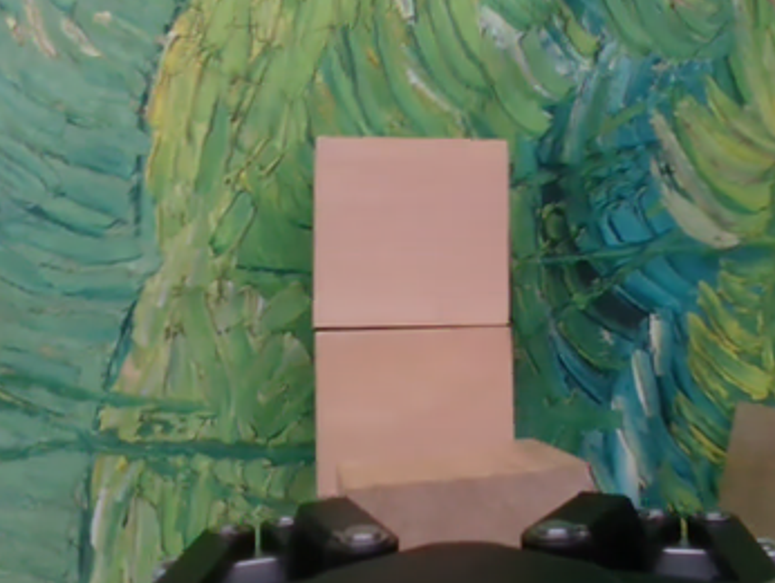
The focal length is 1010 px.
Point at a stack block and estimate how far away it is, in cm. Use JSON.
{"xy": [449, 184], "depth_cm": 32.0}
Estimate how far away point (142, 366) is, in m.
0.349
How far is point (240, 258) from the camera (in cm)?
35.8
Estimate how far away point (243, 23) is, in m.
0.366
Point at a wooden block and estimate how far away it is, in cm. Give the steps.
Location: (413, 384)
Endpoints: (316, 413), (510, 410)
Span in the image = sqrt((510 - 316)^2 + (413 - 410)^2) = 194 px
Real span ≈ 6.0 cm
Distance from the camera = focal length * real span / span in the image = 1010 * 6.0 / 194 = 31.2 cm
